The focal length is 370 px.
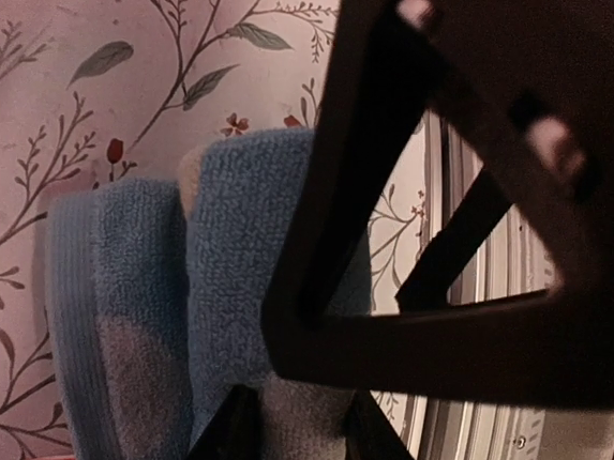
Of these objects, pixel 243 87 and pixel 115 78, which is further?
pixel 243 87

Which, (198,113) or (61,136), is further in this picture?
(198,113)

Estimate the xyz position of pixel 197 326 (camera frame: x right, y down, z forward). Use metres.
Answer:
(-0.025, 0.023, 0.081)

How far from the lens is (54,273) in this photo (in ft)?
0.27

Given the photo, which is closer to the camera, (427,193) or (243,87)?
(243,87)

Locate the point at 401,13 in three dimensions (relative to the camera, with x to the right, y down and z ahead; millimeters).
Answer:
(12, -27, 39)

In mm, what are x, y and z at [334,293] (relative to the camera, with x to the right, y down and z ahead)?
(5, 12, 69)

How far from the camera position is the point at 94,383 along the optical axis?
3.09 inches

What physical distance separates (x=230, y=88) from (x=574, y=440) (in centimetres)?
44.8

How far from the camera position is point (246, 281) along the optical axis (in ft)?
0.25

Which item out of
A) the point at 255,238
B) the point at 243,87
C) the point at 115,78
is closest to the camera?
the point at 255,238

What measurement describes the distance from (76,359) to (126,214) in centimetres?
4.1

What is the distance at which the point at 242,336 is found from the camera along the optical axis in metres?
0.08

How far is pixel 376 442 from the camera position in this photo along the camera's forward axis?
0.07m

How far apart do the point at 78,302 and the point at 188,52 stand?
96 millimetres

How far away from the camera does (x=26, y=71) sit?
0.09 m

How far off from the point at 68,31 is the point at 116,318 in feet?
0.33

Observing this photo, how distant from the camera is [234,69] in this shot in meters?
0.13

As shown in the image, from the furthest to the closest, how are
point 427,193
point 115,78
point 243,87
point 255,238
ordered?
point 427,193 > point 243,87 > point 115,78 > point 255,238

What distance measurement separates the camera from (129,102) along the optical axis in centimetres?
10.8

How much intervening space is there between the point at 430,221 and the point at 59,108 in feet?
0.55

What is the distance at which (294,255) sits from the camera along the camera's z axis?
0.06 meters

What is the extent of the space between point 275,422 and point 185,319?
0.112 feet
